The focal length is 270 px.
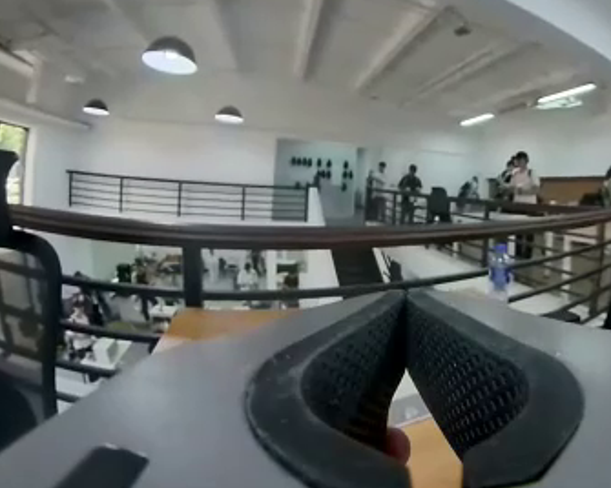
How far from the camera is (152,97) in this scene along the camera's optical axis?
562.6 centimetres

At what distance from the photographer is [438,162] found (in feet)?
19.679

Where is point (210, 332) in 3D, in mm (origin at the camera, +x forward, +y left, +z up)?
(762, 247, -231)

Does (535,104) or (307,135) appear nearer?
(535,104)

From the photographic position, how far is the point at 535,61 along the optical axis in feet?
9.168

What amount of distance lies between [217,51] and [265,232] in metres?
5.369

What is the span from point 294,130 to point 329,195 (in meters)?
1.762

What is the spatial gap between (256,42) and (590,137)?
274.24 inches

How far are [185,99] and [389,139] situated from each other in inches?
191.53

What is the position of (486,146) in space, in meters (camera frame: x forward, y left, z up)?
(5.549, -4.440, 2.274)

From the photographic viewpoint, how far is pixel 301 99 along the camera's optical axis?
587.5cm

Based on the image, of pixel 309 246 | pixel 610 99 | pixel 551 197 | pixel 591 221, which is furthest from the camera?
pixel 551 197

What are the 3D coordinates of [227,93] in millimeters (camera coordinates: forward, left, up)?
(5733, 1932, 3192)

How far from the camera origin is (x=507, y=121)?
15.898 feet

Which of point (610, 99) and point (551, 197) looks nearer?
point (610, 99)

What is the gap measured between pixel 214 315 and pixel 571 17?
7.940 feet

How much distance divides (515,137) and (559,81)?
1.935 metres

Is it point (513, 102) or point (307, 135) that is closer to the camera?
point (513, 102)

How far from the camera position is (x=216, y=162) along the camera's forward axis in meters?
6.251

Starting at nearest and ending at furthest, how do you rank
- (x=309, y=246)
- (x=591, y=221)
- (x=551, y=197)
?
(x=309, y=246) → (x=591, y=221) → (x=551, y=197)

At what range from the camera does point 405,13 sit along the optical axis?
112.58 inches

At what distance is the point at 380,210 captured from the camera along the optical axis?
6.245m

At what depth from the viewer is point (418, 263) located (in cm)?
401.2
